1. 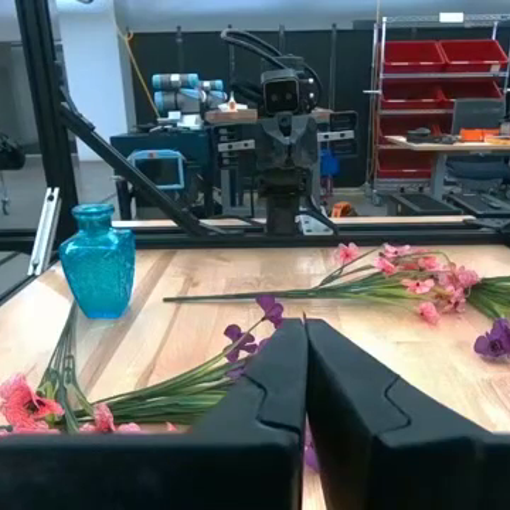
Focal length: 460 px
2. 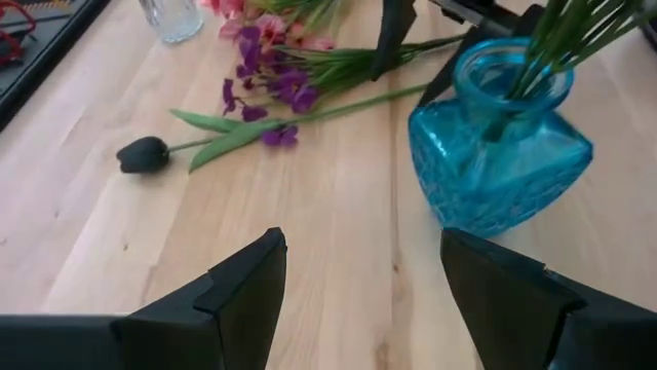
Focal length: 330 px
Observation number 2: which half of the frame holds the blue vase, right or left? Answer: right
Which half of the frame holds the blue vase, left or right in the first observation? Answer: left
